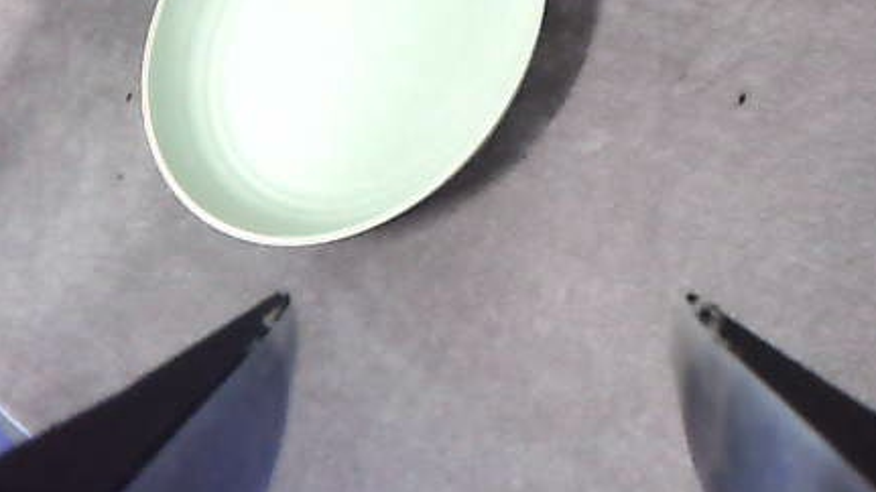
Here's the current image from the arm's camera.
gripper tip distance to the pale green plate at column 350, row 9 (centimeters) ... 31.3
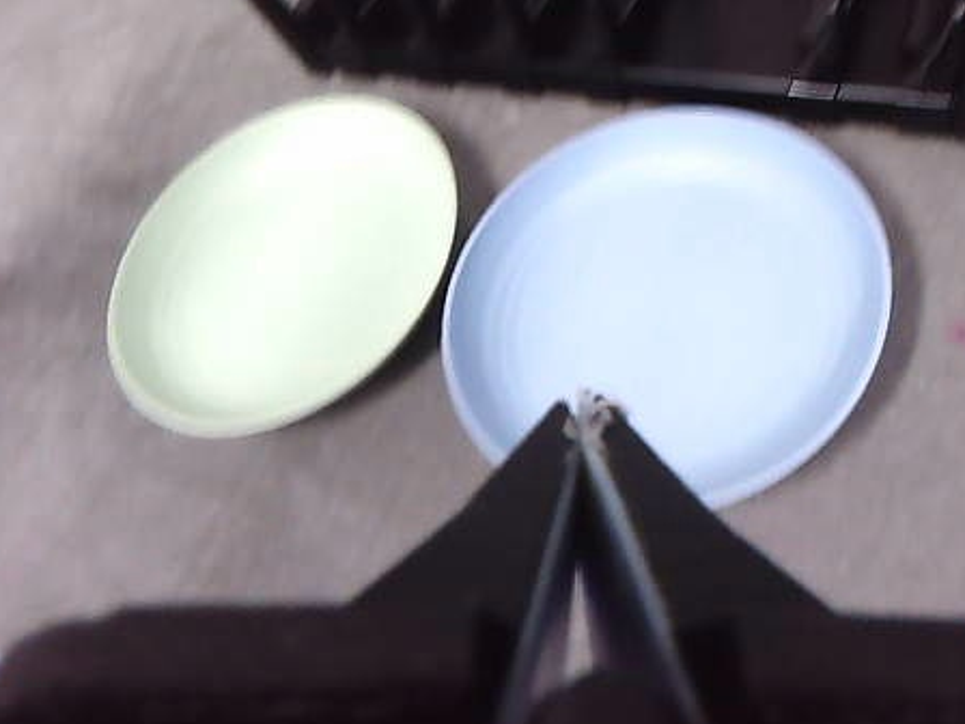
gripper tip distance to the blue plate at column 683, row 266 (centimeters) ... 33.3
